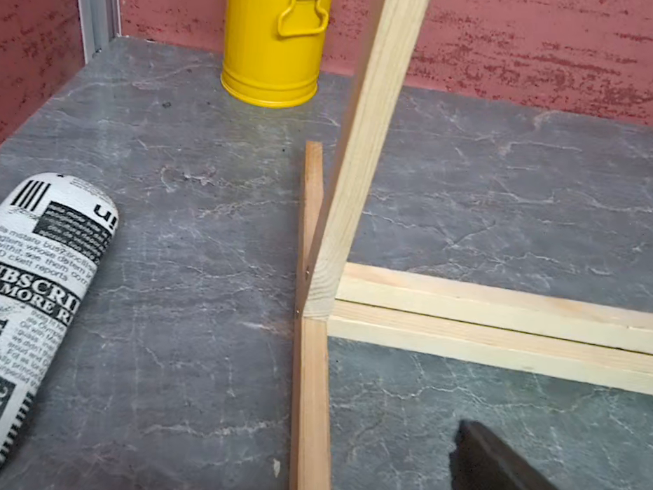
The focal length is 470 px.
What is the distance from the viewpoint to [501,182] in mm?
388

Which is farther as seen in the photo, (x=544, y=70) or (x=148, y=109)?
(x=544, y=70)

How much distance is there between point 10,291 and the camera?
0.620ft

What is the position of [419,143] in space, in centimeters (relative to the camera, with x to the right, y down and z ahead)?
(7.2, -8.0, 40.6)

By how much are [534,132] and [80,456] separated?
41.9 cm

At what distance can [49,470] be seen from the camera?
0.180m

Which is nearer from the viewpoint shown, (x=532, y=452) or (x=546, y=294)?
(x=532, y=452)

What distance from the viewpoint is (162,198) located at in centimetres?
29.8

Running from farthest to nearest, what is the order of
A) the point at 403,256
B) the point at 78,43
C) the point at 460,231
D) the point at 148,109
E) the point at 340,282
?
the point at 78,43 → the point at 148,109 → the point at 460,231 → the point at 403,256 → the point at 340,282

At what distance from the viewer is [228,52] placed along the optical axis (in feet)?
1.285

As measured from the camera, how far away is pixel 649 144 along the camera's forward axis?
471mm

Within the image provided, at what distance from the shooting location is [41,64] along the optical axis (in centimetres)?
39.3

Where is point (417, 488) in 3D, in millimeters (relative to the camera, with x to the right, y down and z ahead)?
(33, 90, 217)

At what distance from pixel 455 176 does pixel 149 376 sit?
0.868 ft

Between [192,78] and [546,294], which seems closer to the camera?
[546,294]

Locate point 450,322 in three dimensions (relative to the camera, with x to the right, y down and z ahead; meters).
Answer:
(0.055, 0.032, 0.250)

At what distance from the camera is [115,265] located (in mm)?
251

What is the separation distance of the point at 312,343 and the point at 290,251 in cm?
7.9

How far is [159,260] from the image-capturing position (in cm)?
26.1

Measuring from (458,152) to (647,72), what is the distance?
20.9 centimetres

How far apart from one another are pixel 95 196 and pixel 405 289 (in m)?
0.169

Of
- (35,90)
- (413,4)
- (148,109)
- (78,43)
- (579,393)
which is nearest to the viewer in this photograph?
(413,4)

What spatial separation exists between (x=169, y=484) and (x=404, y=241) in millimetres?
192
